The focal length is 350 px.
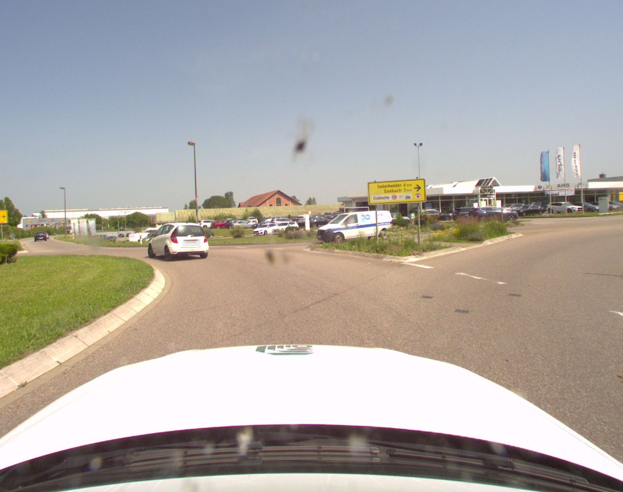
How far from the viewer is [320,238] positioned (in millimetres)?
22147

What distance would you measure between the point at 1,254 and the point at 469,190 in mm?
58738

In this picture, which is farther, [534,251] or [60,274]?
[534,251]

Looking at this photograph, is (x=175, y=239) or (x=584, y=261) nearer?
(x=584, y=261)

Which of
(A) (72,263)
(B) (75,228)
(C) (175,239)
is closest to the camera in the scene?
(A) (72,263)

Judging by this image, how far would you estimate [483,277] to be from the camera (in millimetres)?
8952

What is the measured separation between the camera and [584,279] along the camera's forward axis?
8650 millimetres

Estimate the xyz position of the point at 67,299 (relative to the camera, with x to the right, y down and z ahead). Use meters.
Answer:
(-4.28, 0.93, 5.80)

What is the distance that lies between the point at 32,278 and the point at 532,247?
17.7 meters

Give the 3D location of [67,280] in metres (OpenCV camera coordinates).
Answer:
(-5.77, 0.81, 7.77)

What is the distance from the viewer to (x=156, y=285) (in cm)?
767

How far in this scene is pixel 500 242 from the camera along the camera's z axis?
58.2 feet

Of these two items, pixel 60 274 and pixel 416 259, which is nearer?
pixel 60 274

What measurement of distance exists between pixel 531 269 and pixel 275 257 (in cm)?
839

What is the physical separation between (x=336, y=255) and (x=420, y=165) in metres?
30.5

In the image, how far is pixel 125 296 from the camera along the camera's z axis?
6016 millimetres

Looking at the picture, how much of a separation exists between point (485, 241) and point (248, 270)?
1272 cm

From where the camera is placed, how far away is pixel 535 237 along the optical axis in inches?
789

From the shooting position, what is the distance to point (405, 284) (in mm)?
8191

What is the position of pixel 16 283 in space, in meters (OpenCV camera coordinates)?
(-6.67, 0.84, 7.34)

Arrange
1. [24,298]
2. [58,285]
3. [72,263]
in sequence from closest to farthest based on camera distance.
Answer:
[24,298] → [58,285] → [72,263]

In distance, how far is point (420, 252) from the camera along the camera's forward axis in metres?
13.1

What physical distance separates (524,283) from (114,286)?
346 inches
